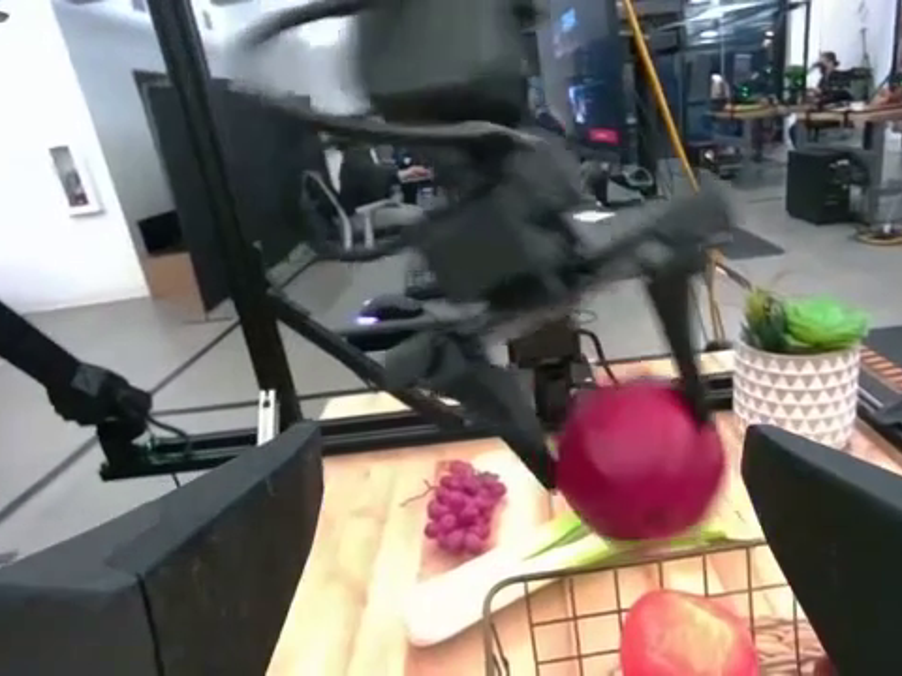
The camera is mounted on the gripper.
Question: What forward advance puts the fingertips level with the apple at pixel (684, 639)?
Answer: approx. 152mm

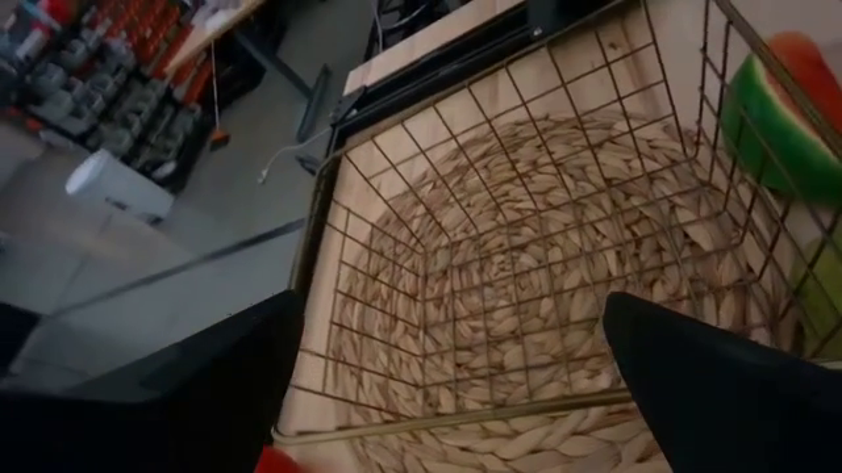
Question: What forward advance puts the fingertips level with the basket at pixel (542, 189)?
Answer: approx. 268mm

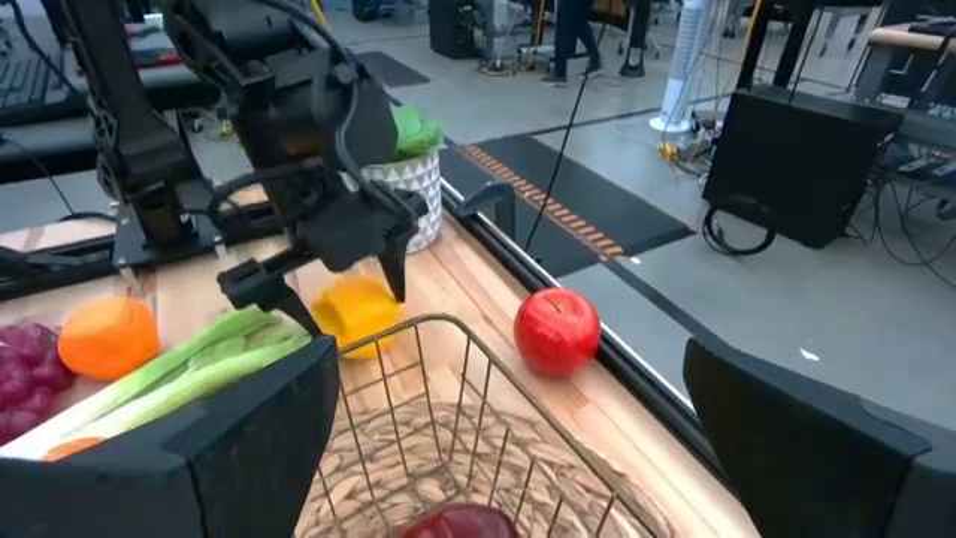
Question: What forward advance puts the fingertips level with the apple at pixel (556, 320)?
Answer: approx. 293mm

